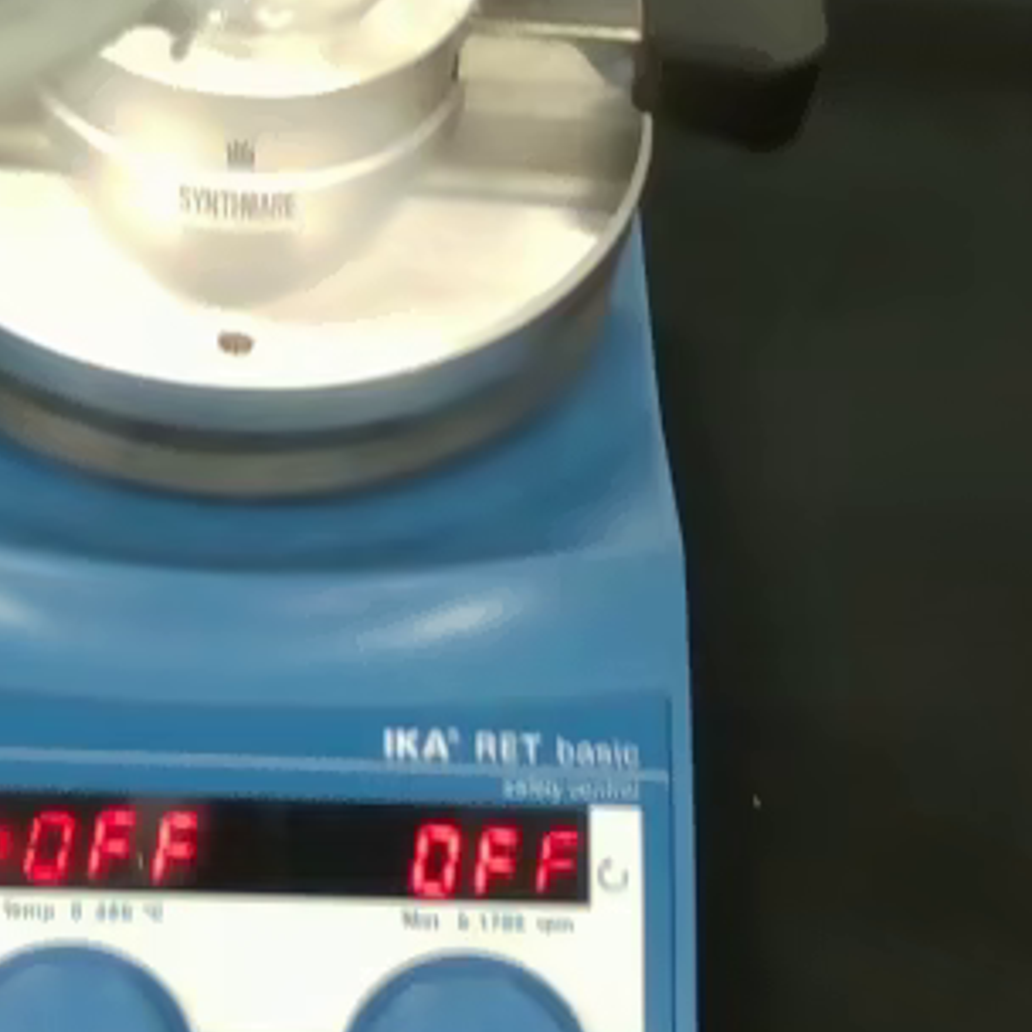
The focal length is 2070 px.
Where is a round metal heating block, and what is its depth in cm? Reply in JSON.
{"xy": [273, 256], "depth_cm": 33.9}
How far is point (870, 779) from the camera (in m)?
0.41
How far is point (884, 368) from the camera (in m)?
0.47
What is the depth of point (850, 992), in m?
0.38
